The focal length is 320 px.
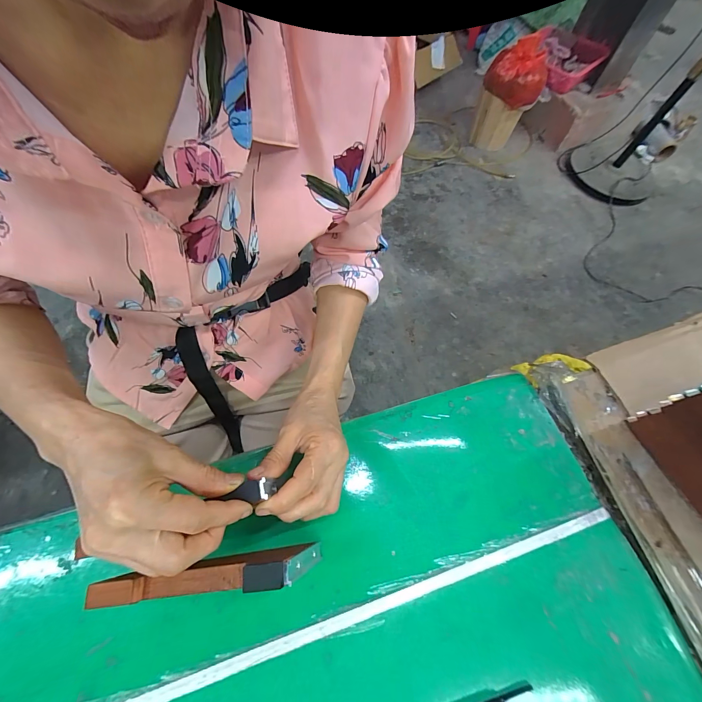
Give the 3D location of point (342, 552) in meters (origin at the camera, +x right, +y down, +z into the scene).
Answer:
(-0.007, 0.180, 0.285)

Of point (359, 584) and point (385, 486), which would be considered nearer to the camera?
point (359, 584)

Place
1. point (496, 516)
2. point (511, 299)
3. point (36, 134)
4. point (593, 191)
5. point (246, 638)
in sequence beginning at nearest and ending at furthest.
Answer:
1. point (36, 134)
2. point (246, 638)
3. point (496, 516)
4. point (511, 299)
5. point (593, 191)

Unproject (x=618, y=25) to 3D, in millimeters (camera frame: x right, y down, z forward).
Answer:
(1153, -1401, 1383)

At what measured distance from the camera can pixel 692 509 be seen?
1.026 ft

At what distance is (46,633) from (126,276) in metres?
0.294

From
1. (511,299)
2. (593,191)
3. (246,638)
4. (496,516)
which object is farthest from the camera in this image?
(593,191)

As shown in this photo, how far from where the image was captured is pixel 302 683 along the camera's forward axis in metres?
0.247

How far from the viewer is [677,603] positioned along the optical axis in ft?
0.915

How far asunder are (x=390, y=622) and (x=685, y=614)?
25.5cm

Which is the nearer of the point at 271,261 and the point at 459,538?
the point at 271,261

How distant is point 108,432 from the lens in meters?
0.202

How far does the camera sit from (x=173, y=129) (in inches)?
6.46

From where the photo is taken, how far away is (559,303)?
4.096 feet

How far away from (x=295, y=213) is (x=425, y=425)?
9.39 inches

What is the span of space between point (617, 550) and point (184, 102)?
1.541ft

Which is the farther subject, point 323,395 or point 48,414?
point 323,395

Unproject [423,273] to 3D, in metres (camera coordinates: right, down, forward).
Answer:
(0.292, -0.311, 1.293)

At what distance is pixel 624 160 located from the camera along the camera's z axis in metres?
1.494

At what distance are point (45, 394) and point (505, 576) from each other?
38.5 centimetres

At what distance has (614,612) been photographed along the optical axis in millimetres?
274

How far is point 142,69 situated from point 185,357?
0.274 m

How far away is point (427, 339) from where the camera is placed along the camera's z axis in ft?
3.809
